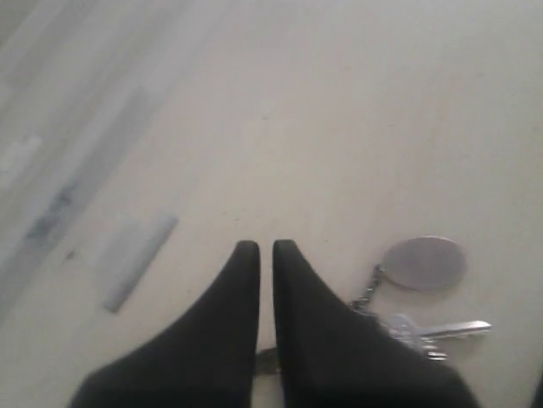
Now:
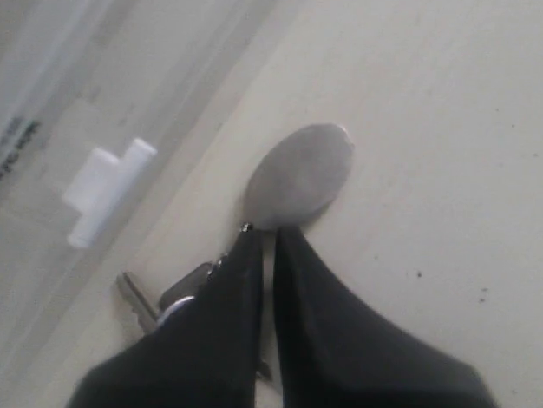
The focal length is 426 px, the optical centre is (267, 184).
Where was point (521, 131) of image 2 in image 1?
[241, 149]
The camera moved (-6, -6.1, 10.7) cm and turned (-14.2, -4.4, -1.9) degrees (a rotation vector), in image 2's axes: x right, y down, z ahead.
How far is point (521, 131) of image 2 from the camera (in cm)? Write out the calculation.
Match in image 1: (241, 149)
Lens distortion: small
With the camera's turn undone = (241, 149) rotated by (14.2, 4.4, 1.9) degrees = (276, 38)
Parallax in x = 276 − 521 = -245 px
Pixels from centre = 276 − 267 = 9 px
Depth = (focal length × move right − pixels from centre × move ahead) ÷ parallax = (426 × (-6) − 9 × 10.7) ÷ (-245) = (-2556 − 96.3) ÷ (-245) = -2652.3 ÷ (-245) = 10.8 cm
